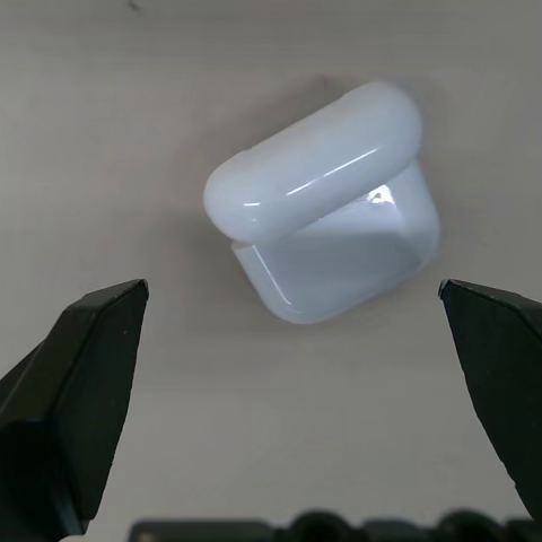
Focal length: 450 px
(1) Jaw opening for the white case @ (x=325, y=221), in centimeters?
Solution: roughly 4.6 centimeters
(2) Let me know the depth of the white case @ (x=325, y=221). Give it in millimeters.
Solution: roughly 100 millimeters
